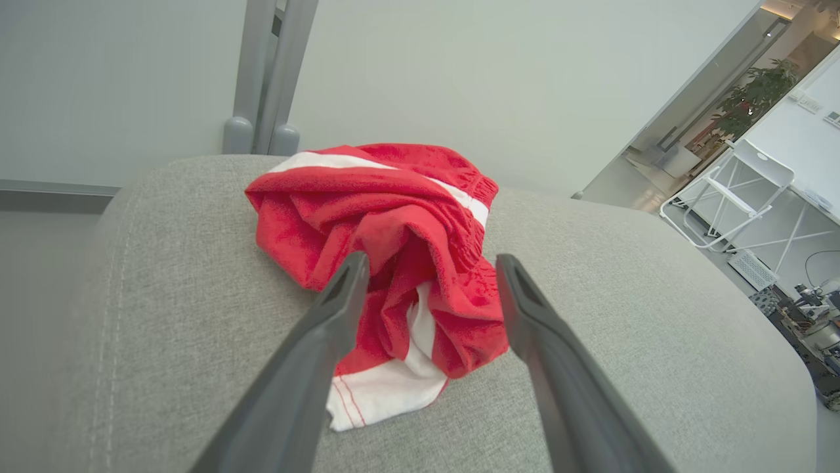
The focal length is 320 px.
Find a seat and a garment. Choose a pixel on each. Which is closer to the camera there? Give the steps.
Seat: pixel (751, 158), depth ~ 183.7 cm
Garment: pixel (392, 201), depth ~ 13.9 cm
Compare the depths: 13.9 < 183.7
Closer to the camera: garment
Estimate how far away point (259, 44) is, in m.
0.410
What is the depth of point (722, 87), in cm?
310.2
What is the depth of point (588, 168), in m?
0.910
